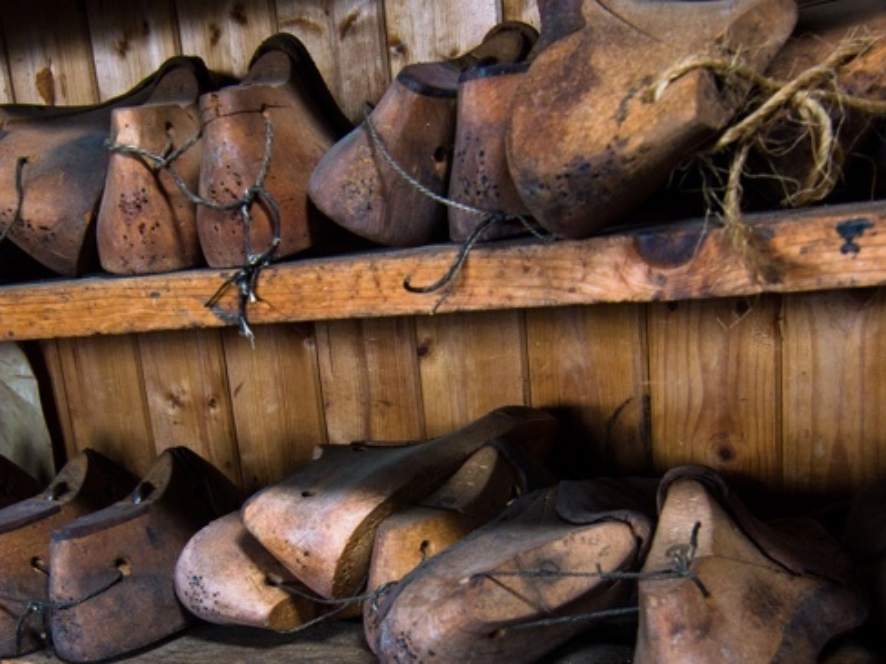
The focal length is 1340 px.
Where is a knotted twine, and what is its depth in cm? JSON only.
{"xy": [766, 131], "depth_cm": 66.7}
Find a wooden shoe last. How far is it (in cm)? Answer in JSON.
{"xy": [372, 493], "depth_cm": 87.9}
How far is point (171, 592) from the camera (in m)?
0.966
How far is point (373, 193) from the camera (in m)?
0.801
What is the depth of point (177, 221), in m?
0.870
